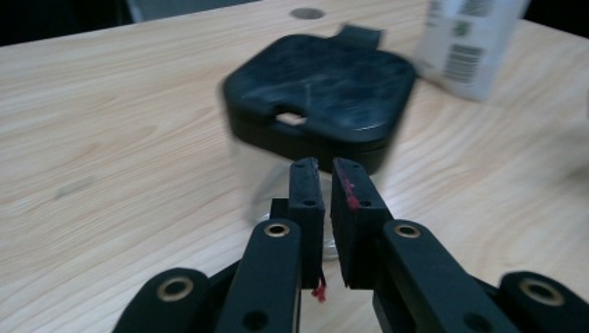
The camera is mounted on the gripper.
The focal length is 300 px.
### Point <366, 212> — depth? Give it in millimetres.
The depth is 75 millimetres.

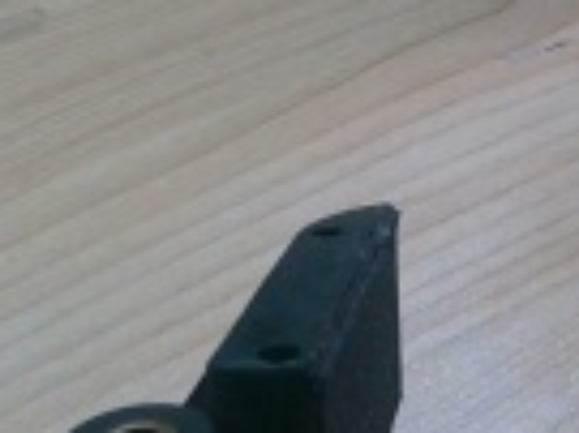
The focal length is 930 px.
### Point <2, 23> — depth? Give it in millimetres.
The depth is 243 millimetres.

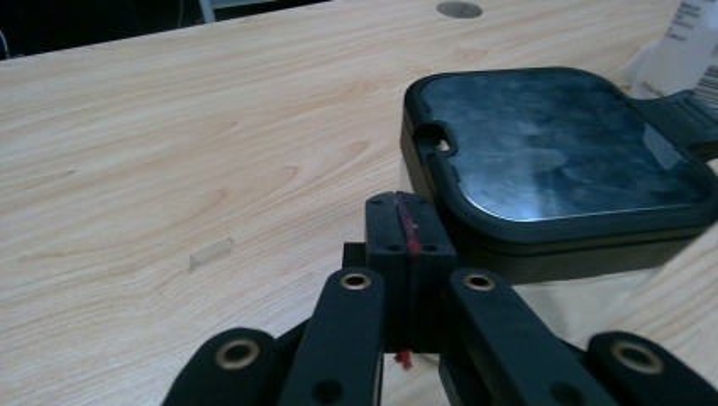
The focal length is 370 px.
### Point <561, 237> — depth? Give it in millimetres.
The depth is 77 millimetres.

